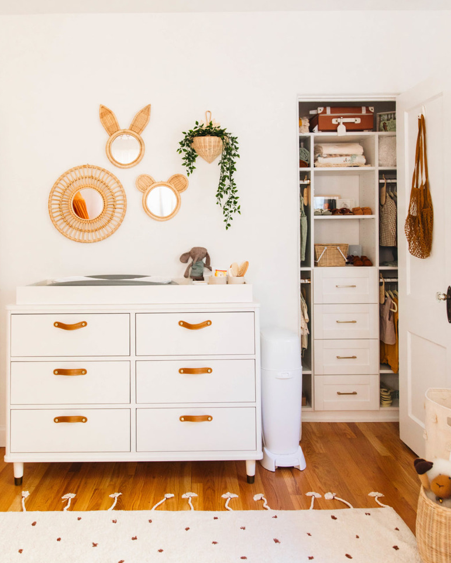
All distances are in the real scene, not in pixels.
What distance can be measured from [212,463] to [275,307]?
0.99 metres

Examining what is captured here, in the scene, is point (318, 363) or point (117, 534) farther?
point (318, 363)

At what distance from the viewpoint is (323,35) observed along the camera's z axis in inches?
111

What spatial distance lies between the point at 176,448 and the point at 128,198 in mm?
1484

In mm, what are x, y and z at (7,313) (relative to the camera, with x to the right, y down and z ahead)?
(-1060, 157, 2258)

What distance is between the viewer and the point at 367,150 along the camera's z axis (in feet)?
11.1

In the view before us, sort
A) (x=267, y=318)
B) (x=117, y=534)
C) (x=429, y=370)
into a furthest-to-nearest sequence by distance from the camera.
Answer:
(x=267, y=318) → (x=429, y=370) → (x=117, y=534)

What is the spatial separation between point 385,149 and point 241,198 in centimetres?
116

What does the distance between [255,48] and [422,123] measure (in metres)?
1.10

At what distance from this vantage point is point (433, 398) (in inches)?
82.6

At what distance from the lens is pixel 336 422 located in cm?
312

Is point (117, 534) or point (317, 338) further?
point (317, 338)

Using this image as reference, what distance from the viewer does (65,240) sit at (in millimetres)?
2830

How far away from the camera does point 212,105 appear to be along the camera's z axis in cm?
282

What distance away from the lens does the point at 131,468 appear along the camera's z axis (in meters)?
2.50

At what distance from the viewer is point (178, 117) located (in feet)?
9.23

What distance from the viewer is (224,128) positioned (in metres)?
2.83

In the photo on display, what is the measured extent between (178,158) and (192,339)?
3.88 feet

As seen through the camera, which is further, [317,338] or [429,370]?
[317,338]

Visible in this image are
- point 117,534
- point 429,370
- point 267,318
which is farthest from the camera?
point 267,318

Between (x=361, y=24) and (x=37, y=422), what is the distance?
9.54ft

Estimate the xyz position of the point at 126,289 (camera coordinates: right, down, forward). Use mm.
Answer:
(-494, 41, 2315)

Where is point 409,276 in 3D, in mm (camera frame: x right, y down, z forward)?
(1061, -27, 2672)
